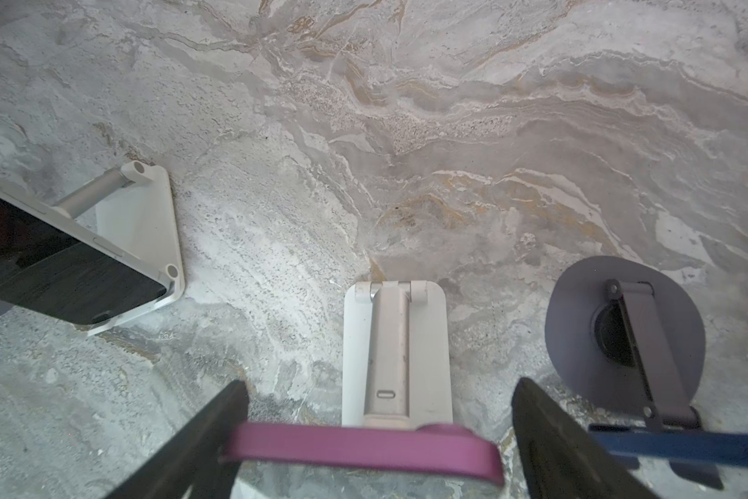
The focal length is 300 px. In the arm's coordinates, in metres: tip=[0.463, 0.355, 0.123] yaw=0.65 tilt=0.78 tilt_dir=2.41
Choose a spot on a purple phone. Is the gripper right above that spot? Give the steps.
Purple phone: at (366, 448)
Where the gripper would land: (375, 396)
Gap right in the picture ~ 0.002 m
Gap up in the picture ~ -0.005 m
Picture right, in the arm's axes = (cos(yaw), sin(yaw)) = (cos(0.65), sin(0.65)) = (0.796, 0.605)
Picture up, in the arm's axes = (-sin(yaw), cos(yaw)) = (-0.605, 0.796)
Move = gap right * picture right + gap up * picture up = 0.002 * (0.796, 0.605) + (-0.005) * (-0.605, 0.796) = (0.005, -0.003) m
New position = tip + move = (0.463, 0.355) + (0.005, -0.003) = (0.468, 0.352) m
Length of the move = sqrt(0.005**2 + (-0.003)**2) = 0.006 m
Lined up (within 0.02 m)? 0.006 < 0.02, so yes
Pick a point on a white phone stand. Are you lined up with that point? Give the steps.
White phone stand: at (396, 332)
Where the gripper would land: (375, 396)
Gap right in the picture ~ -0.001 m
Gap up in the picture ~ 0.015 m
Picture right, in the arm's axes = (cos(yaw), sin(yaw)) = (cos(0.65), sin(0.65)) = (0.796, 0.605)
Picture up, in the arm's axes = (-sin(yaw), cos(yaw)) = (-0.605, 0.796)
Move = gap right * picture right + gap up * picture up = -0.001 * (0.796, 0.605) + 0.015 * (-0.605, 0.796) = (-0.010, 0.011) m
New position = tip + move = (0.463, 0.355) + (-0.010, 0.011) = (0.453, 0.366) m
Length of the move = sqrt((-0.010)**2 + 0.011**2) = 0.015 m
Lined up (within 0.02 m)? 0.015 < 0.02, so yes
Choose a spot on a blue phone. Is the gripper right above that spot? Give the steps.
Blue phone: at (707, 450)
Where the gripper would land: (375, 396)
Gap right in the picture ~ 0.096 m
Gap up in the picture ~ -0.014 m
Picture right, in the arm's axes = (cos(yaw), sin(yaw)) = (cos(0.65), sin(0.65)) = (0.796, 0.605)
Picture up, in the arm's axes = (-sin(yaw), cos(yaw)) = (-0.605, 0.796)
Move = gap right * picture right + gap up * picture up = 0.096 * (0.796, 0.605) + (-0.014) * (-0.605, 0.796) = (0.085, 0.047) m
New position = tip + move = (0.463, 0.355) + (0.085, 0.047) = (0.548, 0.402) m
Length of the move = sqrt(0.085**2 + 0.047**2) = 0.097 m
Lined up (within 0.02 m)? 0.097 >= 0.02, so no
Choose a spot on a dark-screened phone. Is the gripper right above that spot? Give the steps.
Dark-screened phone: at (38, 263)
Where the gripper would land: (375, 396)
Gap right in the picture ~ -0.192 m
Gap up in the picture ~ 0.049 m
Picture right, in the arm's axes = (cos(yaw), sin(yaw)) = (cos(0.65), sin(0.65)) = (0.796, 0.605)
Picture up, in the arm's axes = (-sin(yaw), cos(yaw)) = (-0.605, 0.796)
Move = gap right * picture right + gap up * picture up = -0.192 * (0.796, 0.605) + 0.049 * (-0.605, 0.796) = (-0.182, -0.077) m
New position = tip + move = (0.463, 0.355) + (-0.182, -0.077) = (0.281, 0.278) m
Length of the move = sqrt((-0.182)**2 + (-0.077)**2) = 0.198 m
Lined up (within 0.02 m)? 0.198 >= 0.02, so no
